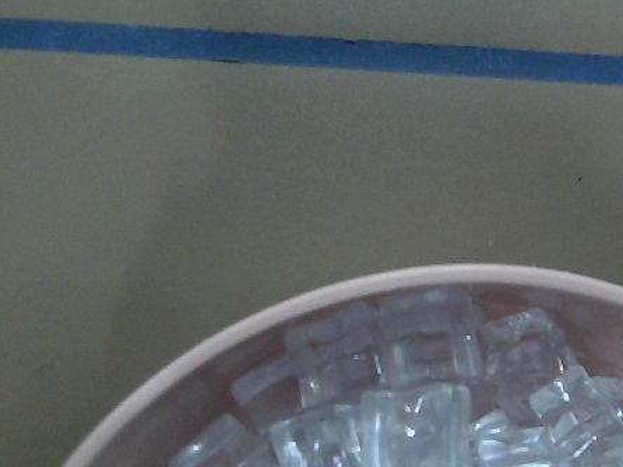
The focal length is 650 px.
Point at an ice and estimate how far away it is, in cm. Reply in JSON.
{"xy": [414, 428], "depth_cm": 16.5}
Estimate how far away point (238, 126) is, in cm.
21.7
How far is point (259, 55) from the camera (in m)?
0.216
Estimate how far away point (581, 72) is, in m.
0.224
